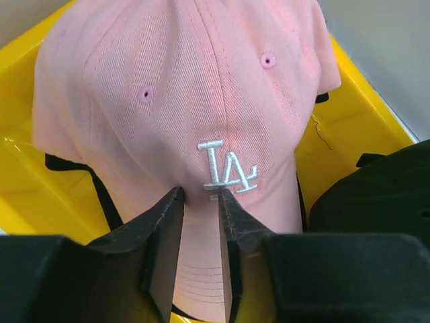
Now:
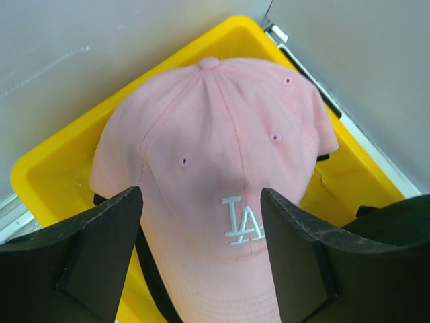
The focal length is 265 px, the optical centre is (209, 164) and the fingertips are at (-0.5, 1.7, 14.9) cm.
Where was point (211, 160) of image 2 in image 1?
[181, 91]
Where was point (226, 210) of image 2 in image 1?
[204, 157]
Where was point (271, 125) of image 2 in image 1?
[262, 43]
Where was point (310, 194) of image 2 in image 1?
[303, 144]
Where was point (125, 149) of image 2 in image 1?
[64, 83]
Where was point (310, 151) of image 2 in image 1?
[310, 83]
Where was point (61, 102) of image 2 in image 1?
out of view
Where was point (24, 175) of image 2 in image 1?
out of view
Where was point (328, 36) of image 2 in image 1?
out of view
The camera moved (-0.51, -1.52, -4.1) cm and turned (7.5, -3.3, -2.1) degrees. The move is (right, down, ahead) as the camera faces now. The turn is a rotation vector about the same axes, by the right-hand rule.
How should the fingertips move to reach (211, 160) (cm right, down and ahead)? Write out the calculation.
Match in image 1: (181, 91)
Lens distortion: small
Corrected for the turn = (181, 91) rotated by (-7.5, 3.3, 2.1) degrees = (199, 127)
Shift in y = 127 - 160 = -33 px
Pixels from centre = 127 - 164 = -37 px
Depth = (focal length * move down - pixels from centre * move ahead) / shift = (265 * (-1.52) - (-37) * (-4.1)) / (-33) = (-402.8 - 151.7) / (-33) = -554.5 / (-33) = 16.8 cm
Right of the camera = (x - centre x) * depth / focal length = (211 - 209) * 16.8 / 265 = 0.1 cm
Down from the camera = (y - centre y) * depth / focal length = (160 - 164) * 16.8 / 265 = -0.3 cm
Offset = (right, down, depth) - fingertips = (0.1, -0.3, 16.8) - (-0.5, 1.7, 14.9) = (0.6, -2.0, 1.9) cm
Between the fingers? no
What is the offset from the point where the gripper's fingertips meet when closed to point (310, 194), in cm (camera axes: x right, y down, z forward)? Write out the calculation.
Match in image 1: (303, 144)
Lens distortion: small
Corrected for the turn = (303, 144) rotated by (-7.5, 3.3, 2.1) degrees = (321, 183)
Shift in x = 321 - 310 = 11 px
Pixels from centre = 321 - 209 = 112 px
Depth = (focal length * move right - pixels from centre * move ahead) / shift = (265 * (-0.51) - 112 * (-4.1)) / 11 = (-135.15 - (-459.2)) / 11 = 324.05 / 11 = 29.5 cm
Right of the camera = (x - centre x) * depth / focal length = (310 - 209) * 29.5 / 265 = 11.2 cm
Down from the camera = (y - centre y) * depth / focal length = (194 - 164) * 29.5 / 265 = 3.3 cm
Offset = (right, down, depth) - fingertips = (11.2, 3.3, 29.5) - (-0.5, 1.7, 14.9) = (11.7, 1.6, 14.6) cm
Between the fingers? no
